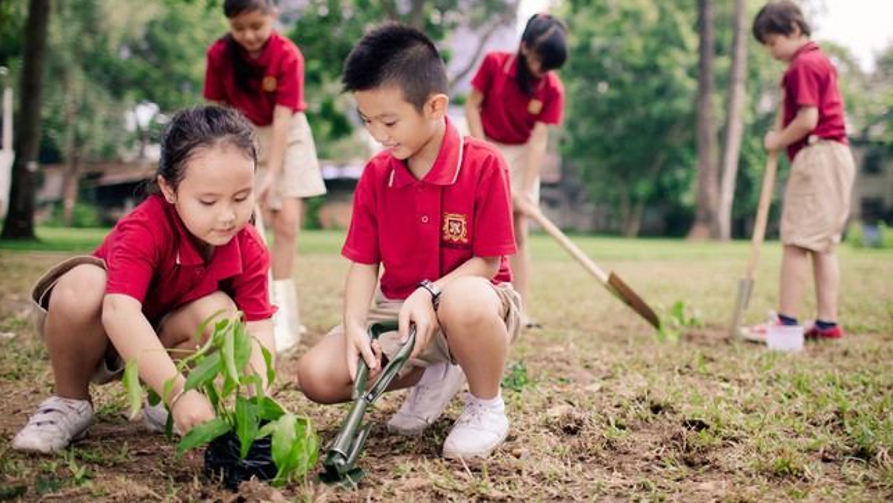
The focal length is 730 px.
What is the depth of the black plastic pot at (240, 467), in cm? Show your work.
Endpoints: (204, 468), (277, 468)
Real span ≈ 18.8 cm
Span in the image = 277 - 204 = 73 px
Depth = focal length · real span / span in the image = 730 · 18.8 / 73 = 188.0 cm
